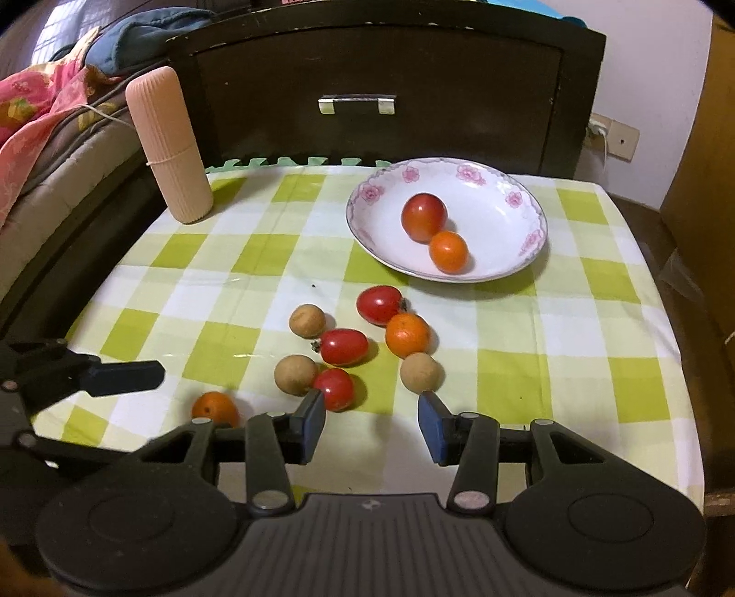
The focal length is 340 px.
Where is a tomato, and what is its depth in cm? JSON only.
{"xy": [425, 212], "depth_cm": 28.0}
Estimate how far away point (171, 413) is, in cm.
22.4
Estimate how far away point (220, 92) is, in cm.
36.2
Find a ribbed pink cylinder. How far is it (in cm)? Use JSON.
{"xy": [156, 106], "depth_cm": 23.7}
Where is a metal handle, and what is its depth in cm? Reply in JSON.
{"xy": [386, 102], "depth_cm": 33.1}
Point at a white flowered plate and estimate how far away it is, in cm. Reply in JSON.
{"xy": [499, 218], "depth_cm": 31.7}
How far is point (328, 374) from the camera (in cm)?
22.2
